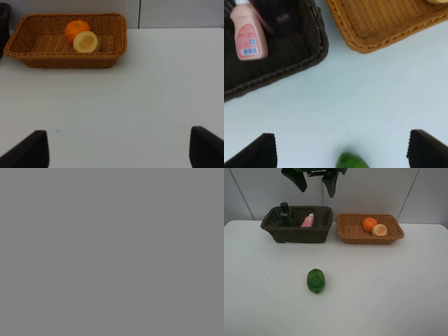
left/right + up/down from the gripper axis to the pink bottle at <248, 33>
15.1 cm left, then 1.6 cm up

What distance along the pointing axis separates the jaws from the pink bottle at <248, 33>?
about 26.4 cm

